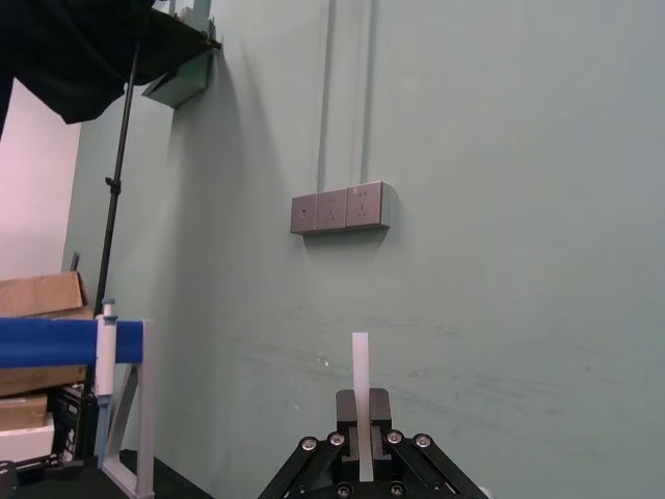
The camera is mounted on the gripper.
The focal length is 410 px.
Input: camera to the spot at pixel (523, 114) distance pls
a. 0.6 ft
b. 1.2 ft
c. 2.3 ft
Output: c.
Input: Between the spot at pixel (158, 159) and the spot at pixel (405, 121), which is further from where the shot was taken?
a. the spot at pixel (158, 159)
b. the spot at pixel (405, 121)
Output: a.
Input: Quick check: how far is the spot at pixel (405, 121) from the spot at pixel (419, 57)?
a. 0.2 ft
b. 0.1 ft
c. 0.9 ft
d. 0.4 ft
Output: d.
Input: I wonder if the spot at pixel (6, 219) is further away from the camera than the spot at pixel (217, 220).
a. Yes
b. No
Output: a.
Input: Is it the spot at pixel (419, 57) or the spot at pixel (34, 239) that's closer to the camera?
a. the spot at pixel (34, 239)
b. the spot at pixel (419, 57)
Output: b.
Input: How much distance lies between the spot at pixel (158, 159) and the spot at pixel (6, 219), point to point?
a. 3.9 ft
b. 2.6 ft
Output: a.
